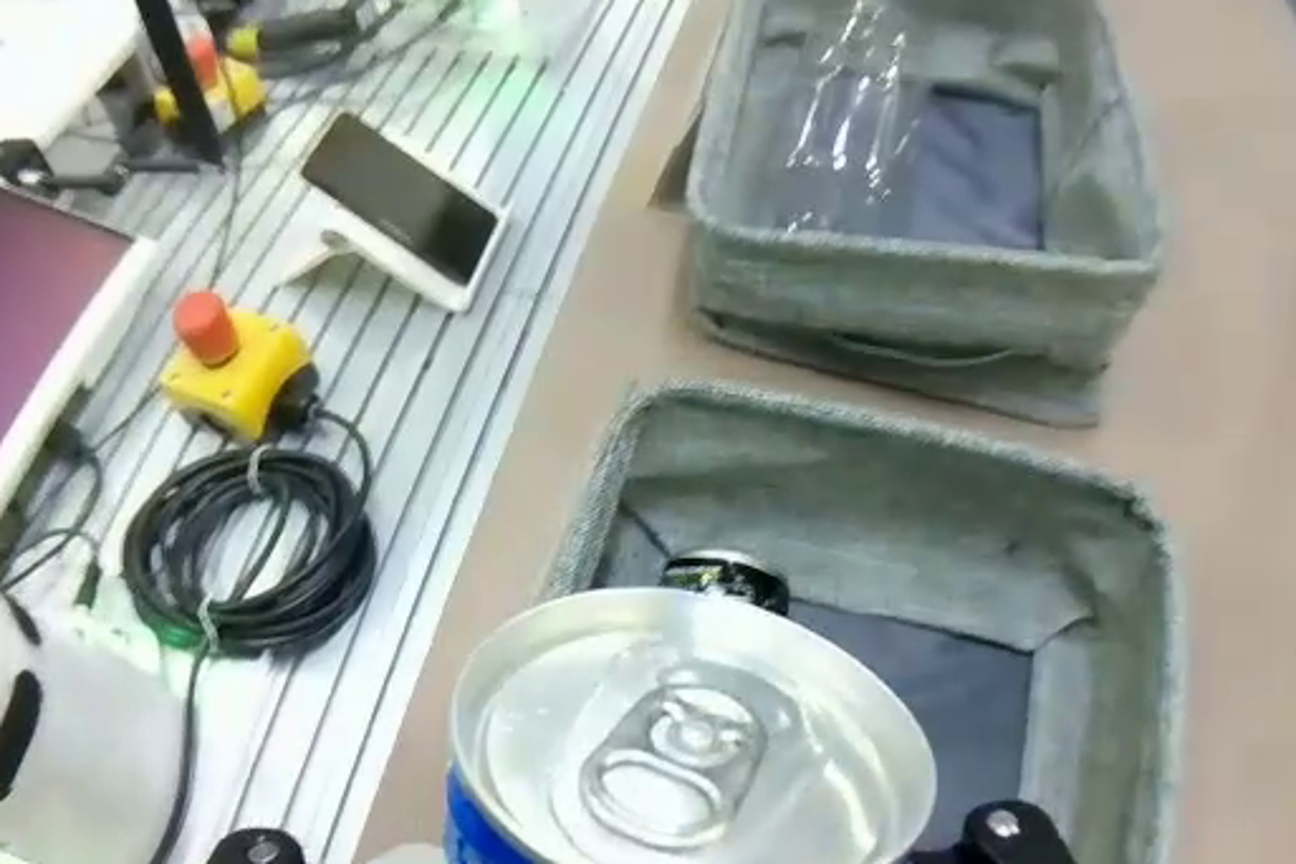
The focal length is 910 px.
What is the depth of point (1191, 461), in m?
0.412
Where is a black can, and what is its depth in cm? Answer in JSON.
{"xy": [733, 569], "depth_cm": 34.5}
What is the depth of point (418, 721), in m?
0.357
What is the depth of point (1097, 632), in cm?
34.7
